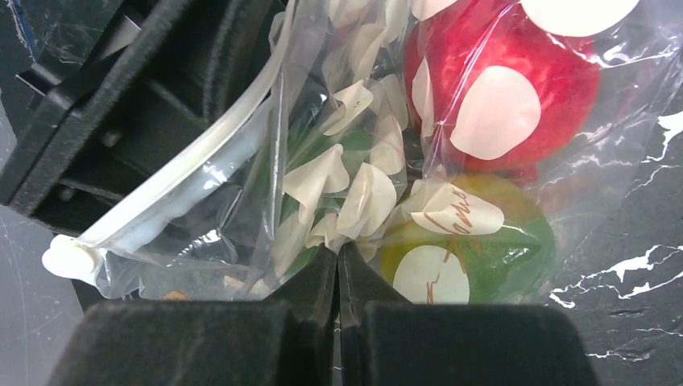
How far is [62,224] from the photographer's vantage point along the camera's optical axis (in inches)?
4.06

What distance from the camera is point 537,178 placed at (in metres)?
0.177

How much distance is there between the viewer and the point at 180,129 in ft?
0.307

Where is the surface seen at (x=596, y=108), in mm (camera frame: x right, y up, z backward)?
(120, 42, -163)

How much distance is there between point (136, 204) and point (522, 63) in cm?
14.0

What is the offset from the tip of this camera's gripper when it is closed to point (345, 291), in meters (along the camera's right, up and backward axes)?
(0.003, -0.004, 0.063)

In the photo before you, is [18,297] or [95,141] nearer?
[95,141]

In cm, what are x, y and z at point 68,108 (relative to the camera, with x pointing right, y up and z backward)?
(-6.2, 2.0, -7.8)

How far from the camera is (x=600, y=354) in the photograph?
0.180m

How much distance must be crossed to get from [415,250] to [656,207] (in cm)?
12.5

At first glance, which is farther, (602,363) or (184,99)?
(602,363)

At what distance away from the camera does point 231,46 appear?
87 mm

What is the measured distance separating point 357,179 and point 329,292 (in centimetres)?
4.9

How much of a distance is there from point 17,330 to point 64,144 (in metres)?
0.388

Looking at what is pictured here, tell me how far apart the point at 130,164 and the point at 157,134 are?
1.4cm

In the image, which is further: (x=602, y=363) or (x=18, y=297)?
(x=18, y=297)

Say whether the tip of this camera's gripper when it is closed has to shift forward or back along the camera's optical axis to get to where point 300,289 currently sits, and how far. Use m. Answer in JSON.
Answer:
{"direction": "back", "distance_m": 0.062}

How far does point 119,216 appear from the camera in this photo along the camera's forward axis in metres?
0.103

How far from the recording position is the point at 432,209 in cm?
12.9

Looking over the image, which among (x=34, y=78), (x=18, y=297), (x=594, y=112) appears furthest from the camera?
(x=18, y=297)

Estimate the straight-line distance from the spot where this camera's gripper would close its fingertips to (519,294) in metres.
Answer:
0.110

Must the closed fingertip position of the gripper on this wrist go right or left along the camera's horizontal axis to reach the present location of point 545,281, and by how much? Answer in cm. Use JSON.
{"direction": "right", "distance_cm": 10.9}

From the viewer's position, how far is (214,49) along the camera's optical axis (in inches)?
3.40

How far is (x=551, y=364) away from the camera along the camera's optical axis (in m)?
0.030

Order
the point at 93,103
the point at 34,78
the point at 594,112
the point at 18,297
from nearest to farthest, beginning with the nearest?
1. the point at 93,103
2. the point at 34,78
3. the point at 594,112
4. the point at 18,297

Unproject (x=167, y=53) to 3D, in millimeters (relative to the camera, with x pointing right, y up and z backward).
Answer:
(-42, 35, -84)

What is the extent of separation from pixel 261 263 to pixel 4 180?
0.077m
